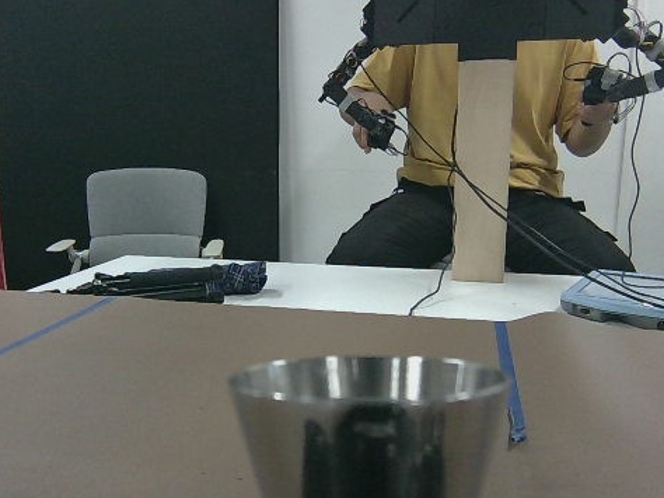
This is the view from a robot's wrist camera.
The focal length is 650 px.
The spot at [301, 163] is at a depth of 99.9 inches.
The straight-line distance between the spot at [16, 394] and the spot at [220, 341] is 6.7 inches.
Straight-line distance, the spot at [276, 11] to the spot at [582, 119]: 52.4 inches.
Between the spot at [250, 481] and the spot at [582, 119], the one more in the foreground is the spot at [250, 481].
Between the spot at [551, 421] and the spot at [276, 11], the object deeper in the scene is the spot at [276, 11].
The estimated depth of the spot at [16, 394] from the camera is 17.5 inches.
